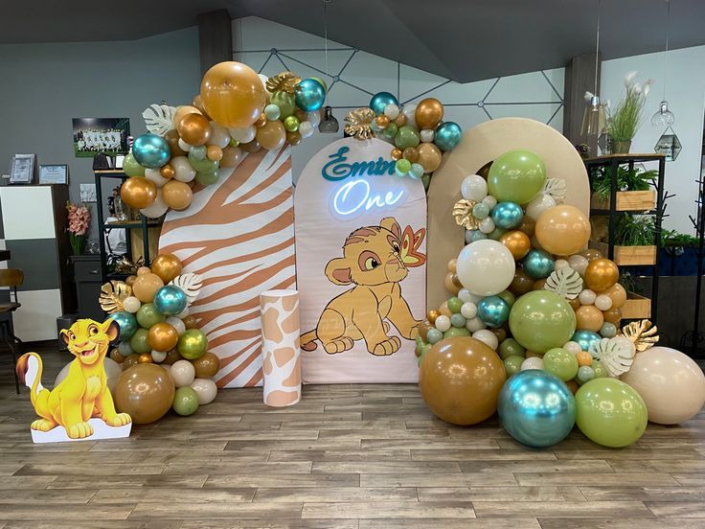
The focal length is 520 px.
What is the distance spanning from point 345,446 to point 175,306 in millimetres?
1468

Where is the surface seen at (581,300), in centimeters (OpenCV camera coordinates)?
(155, 24, 349)

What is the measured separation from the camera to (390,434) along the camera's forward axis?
10.6 feet

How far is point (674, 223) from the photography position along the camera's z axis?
6082 mm

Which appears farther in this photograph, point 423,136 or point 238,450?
point 423,136

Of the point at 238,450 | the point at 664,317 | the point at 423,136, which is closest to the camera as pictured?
the point at 238,450

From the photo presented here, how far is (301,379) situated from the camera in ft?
13.1

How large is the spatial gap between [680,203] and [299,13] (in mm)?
4910

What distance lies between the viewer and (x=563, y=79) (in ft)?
20.7

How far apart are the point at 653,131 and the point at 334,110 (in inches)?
152

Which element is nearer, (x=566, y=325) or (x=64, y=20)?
(x=566, y=325)

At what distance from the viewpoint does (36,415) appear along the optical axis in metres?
3.60

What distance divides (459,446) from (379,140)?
7.38 ft

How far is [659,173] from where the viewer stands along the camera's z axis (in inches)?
155

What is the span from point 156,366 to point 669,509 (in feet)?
9.81

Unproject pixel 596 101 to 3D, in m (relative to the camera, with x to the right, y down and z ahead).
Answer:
(1.94, -1.30, 4.11)

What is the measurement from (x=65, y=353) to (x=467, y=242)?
4072 millimetres

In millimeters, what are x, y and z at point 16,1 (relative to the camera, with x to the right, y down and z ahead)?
(-3021, -2366, 4641)

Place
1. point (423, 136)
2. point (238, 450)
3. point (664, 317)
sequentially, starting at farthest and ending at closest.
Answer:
point (664, 317) → point (423, 136) → point (238, 450)

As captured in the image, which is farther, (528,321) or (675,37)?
(675,37)

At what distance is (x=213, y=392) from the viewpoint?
375 centimetres

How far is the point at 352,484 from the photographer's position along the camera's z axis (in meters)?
2.65

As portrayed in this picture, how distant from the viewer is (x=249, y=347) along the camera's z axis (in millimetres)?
4035
